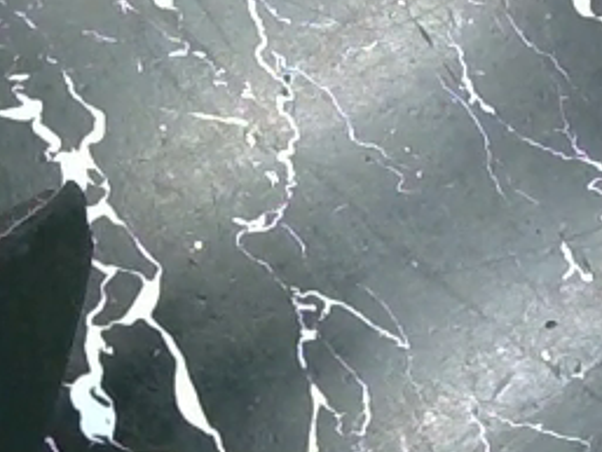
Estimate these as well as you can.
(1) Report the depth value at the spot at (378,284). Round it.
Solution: 12 inches.
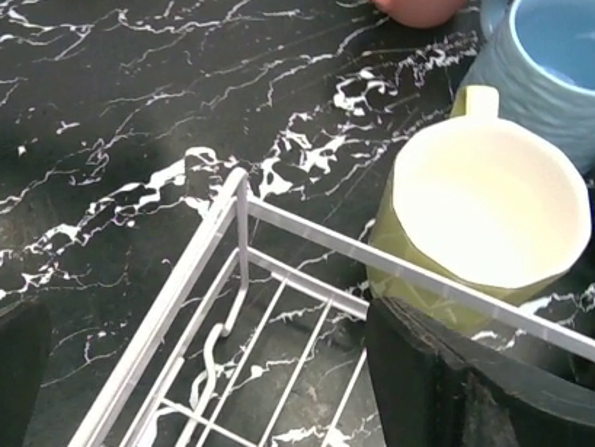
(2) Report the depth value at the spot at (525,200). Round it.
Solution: 10 inches.
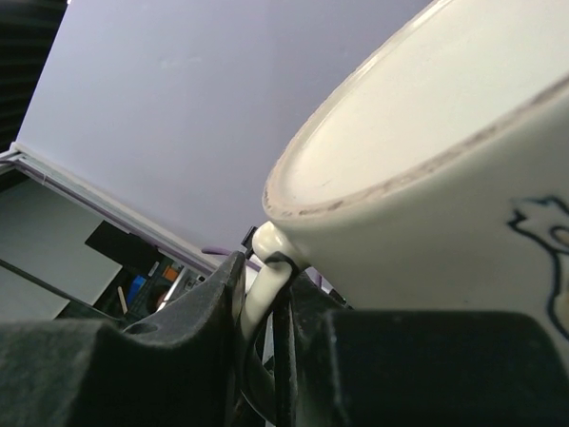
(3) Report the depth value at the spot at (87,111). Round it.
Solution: 33 inches.
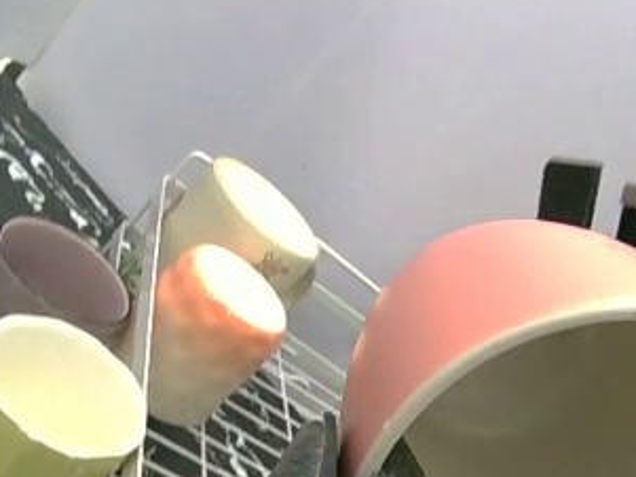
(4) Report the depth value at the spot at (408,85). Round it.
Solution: 30 inches.
